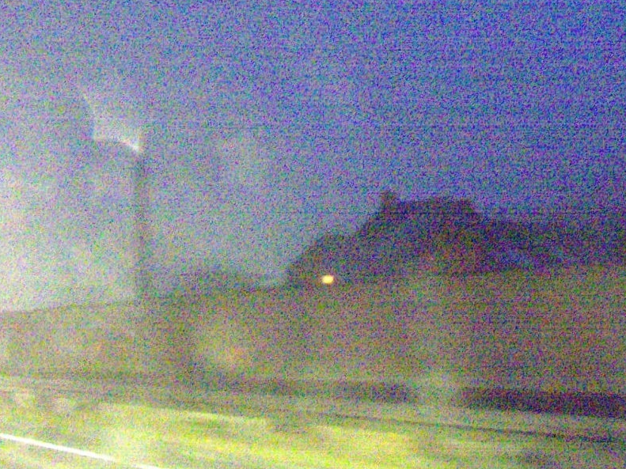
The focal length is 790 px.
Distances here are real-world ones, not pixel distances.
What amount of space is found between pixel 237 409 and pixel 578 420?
17.0ft

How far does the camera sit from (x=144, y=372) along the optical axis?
14843 millimetres

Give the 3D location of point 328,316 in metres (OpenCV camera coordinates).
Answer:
(0.21, 1.06, 10.64)

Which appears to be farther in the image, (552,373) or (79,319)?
(79,319)

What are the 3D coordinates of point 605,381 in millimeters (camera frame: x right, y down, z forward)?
(2800, 1351, 7169)

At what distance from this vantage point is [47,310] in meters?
18.5

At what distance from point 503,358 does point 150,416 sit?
785 centimetres

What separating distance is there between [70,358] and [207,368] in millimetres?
5520

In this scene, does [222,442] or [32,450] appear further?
[32,450]

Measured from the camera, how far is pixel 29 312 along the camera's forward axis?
19303 mm

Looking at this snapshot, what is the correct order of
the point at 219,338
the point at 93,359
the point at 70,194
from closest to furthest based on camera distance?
the point at 70,194 → the point at 219,338 → the point at 93,359

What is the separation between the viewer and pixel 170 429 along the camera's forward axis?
12.4 m

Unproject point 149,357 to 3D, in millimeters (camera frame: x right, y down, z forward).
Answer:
(-2838, 2155, 14736)

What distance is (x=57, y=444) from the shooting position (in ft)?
40.3

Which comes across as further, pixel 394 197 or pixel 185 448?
pixel 394 197

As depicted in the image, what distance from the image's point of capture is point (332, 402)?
8780mm

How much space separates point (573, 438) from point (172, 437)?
665 centimetres

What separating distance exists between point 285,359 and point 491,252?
5402 centimetres

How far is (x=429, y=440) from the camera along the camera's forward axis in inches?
349

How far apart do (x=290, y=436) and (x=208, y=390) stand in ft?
10.00

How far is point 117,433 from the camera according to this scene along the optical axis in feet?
42.6

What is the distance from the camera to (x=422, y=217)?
189ft

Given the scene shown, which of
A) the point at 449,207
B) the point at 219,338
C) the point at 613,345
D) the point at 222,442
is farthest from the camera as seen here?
the point at 449,207
